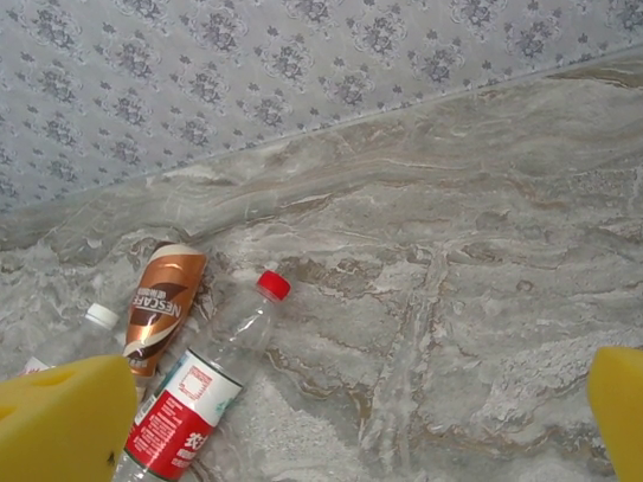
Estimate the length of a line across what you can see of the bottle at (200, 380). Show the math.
Physical size ≈ 5.9 cm
Edge pixels: (175, 363), (230, 402)
Size in the image = √((230 − 175)² + (402 − 363)²) = 67 px
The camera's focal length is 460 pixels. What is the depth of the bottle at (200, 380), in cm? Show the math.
Depth = focal length × physical size / size in the image = 460 × 5.9 / 67 = 40.5 cm
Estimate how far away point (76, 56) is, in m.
0.55
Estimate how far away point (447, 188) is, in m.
0.51
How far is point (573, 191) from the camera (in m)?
0.46
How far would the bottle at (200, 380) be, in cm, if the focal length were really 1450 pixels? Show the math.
Depth = focal length × physical size / size in the image = 1450 × 5.9 / 67 = 127.7 cm
